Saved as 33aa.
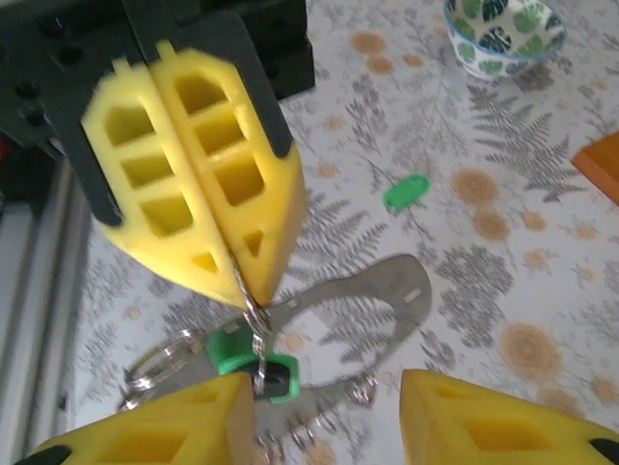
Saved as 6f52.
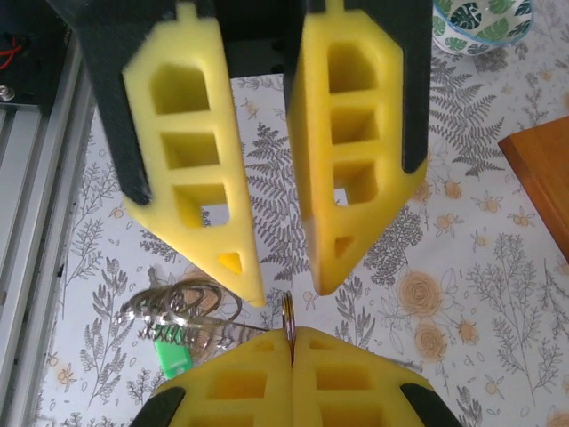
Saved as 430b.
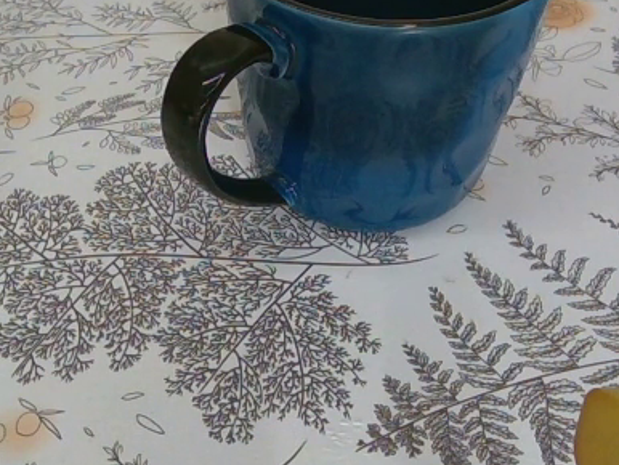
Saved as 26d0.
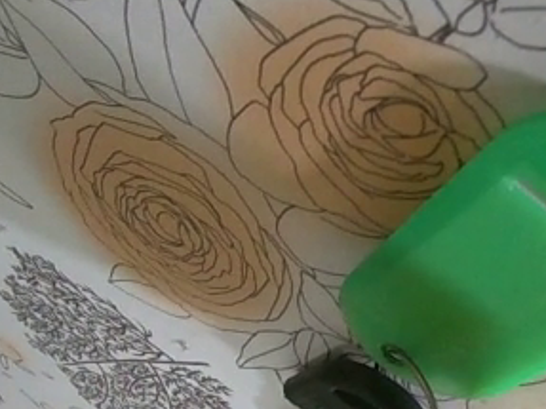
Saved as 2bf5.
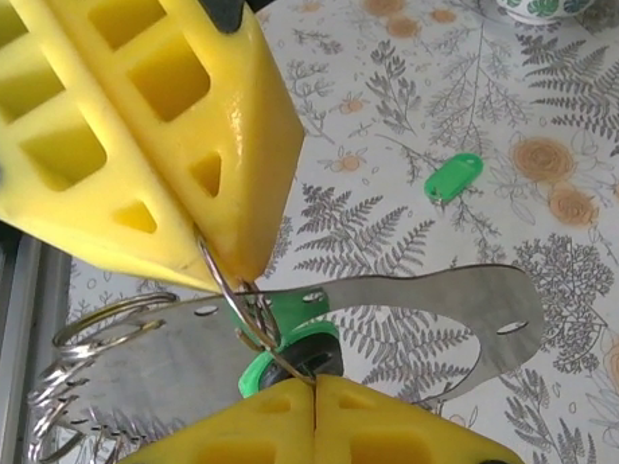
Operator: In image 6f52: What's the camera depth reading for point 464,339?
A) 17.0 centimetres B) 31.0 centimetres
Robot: B) 31.0 centimetres
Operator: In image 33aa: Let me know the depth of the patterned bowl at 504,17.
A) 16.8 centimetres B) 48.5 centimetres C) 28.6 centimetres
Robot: B) 48.5 centimetres
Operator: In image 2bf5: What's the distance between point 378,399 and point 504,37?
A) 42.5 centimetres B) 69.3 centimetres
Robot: A) 42.5 centimetres
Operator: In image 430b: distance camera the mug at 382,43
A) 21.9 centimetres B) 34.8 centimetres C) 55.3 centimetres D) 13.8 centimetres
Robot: D) 13.8 centimetres
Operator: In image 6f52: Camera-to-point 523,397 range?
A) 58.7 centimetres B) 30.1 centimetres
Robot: B) 30.1 centimetres
